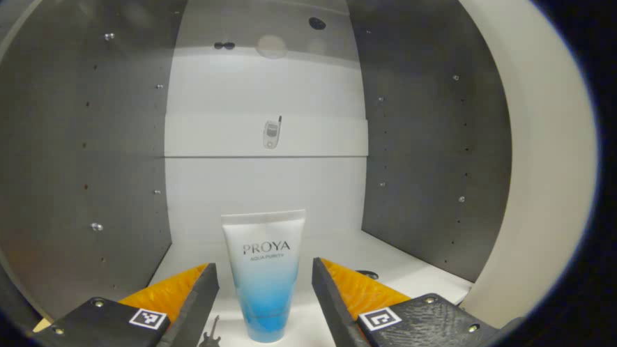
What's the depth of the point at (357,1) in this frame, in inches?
14.6 in, roughly.
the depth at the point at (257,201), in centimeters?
Roughly 37.4 cm from the viewpoint.
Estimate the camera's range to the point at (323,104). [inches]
Estimated at 16.1 in.
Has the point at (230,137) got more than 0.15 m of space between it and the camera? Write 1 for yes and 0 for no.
1
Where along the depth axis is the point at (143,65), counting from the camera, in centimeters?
Around 18.6 cm.
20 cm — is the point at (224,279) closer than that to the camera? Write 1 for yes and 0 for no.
0
